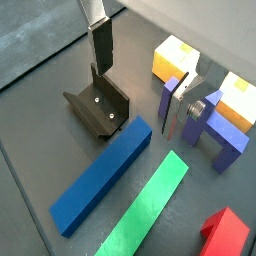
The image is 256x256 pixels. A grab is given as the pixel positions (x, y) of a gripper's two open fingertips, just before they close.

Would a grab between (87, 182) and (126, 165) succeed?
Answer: No

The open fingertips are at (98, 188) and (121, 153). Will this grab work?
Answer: No

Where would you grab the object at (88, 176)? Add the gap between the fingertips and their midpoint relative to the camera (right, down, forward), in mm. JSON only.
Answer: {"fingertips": [[93, 156], [123, 192]], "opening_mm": 80, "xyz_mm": [-33, 64, 290]}

